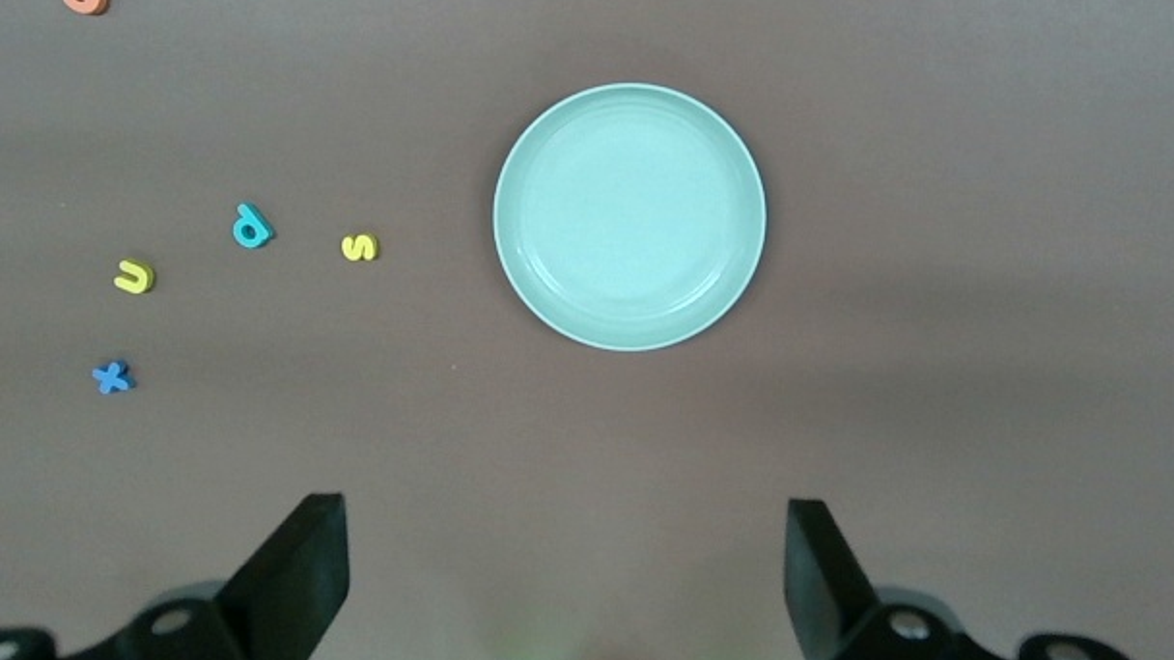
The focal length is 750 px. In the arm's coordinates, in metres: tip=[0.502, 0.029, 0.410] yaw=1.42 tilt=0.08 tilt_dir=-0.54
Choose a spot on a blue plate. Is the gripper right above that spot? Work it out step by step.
Blue plate: at (628, 201)
Spot straight below the gripper: (618, 221)
Error right in the image ~ 0.007 m
Error up in the image ~ 0.015 m
Image right, in the arm's axes = (cos(yaw), sin(yaw)) = (cos(1.42), sin(1.42)) = (0.150, 0.989)
Image up, in the arm's axes = (-sin(yaw), cos(yaw)) = (-0.989, 0.150)
Move = error right * image right + error up * image up = 0.007 * (0.150, 0.989) + 0.015 * (-0.989, 0.150) = (-0.014, 0.009) m
New position = tip + move = (0.502, 0.029) + (-0.014, 0.009) = (0.488, 0.038) m
Length of the move = sqrt((-0.014)**2 + 0.009**2) = 0.017 m
Lined up (within 0.02 m)? 0.017 < 0.02, so yes
